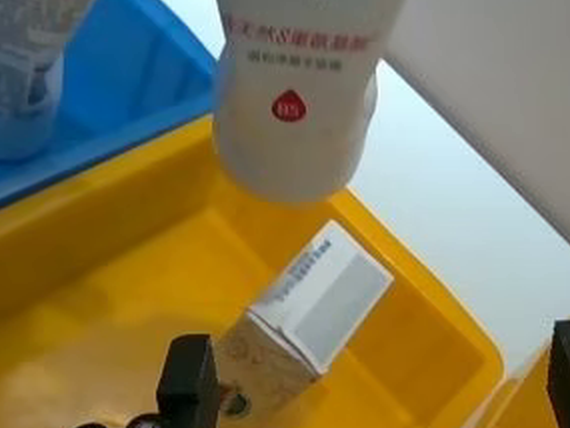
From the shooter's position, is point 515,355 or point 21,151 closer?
point 21,151

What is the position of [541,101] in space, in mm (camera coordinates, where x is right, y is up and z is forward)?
(164, 72, 494)

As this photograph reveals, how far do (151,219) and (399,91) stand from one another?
0.229m

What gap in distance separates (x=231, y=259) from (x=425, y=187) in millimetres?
149

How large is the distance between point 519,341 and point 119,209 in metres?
0.238

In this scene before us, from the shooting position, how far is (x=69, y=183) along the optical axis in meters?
0.313

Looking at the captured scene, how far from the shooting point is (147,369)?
34.7 cm

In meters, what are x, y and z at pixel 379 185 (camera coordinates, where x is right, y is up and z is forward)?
(0.057, 0.017, 0.473)

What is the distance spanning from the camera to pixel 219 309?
37.9 centimetres

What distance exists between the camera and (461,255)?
0.463m

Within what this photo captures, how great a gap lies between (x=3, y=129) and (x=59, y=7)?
81 mm

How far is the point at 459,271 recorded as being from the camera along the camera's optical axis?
1.493ft

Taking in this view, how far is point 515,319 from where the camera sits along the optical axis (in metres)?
0.448

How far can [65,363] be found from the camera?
1.105 ft

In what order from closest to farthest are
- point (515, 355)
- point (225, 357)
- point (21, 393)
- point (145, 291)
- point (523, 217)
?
point (225, 357)
point (21, 393)
point (145, 291)
point (515, 355)
point (523, 217)

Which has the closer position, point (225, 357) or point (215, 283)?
point (225, 357)

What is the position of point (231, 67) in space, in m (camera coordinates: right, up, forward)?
(-0.013, 0.036, 0.199)

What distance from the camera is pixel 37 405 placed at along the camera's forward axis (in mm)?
321

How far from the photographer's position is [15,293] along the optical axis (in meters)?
0.329

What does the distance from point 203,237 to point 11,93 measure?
4.36 inches

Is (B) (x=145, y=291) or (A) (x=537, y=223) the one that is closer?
(B) (x=145, y=291)

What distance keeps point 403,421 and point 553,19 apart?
0.258 metres

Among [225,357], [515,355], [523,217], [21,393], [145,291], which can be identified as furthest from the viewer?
[523,217]
